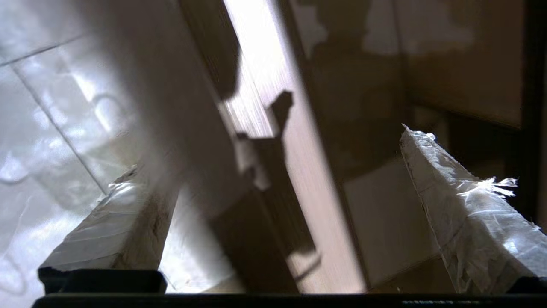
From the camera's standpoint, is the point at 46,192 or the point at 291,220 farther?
the point at 46,192

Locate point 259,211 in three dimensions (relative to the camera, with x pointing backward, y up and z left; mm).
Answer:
(-306, -63, 18)

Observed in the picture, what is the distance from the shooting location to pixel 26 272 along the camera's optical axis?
1.728 ft

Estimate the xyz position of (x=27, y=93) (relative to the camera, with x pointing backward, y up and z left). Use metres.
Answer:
(-0.422, 0.097, 0.390)

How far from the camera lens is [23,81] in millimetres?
416

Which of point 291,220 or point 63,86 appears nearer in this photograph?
point 291,220

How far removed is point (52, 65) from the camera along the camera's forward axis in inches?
16.40

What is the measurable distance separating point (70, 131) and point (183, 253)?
1.042 feet

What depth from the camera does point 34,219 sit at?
493 mm

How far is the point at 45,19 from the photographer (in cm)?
39.6

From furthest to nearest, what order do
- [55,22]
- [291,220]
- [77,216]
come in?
1. [77,216]
2. [55,22]
3. [291,220]

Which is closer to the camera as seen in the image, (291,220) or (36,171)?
(291,220)

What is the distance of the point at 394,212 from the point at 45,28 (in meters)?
0.559

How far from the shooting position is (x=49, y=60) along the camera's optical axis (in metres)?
0.413

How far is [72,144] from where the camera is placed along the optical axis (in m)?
0.462

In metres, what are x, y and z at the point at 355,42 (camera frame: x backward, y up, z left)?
(-0.278, 0.116, -0.082)

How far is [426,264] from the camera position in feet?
1.225

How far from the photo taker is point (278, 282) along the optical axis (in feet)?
1.117

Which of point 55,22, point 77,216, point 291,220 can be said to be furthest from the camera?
point 77,216

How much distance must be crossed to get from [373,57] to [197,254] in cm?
52.5

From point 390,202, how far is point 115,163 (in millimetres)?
459

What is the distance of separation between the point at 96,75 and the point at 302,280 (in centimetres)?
44.3

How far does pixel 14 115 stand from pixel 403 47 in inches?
22.51
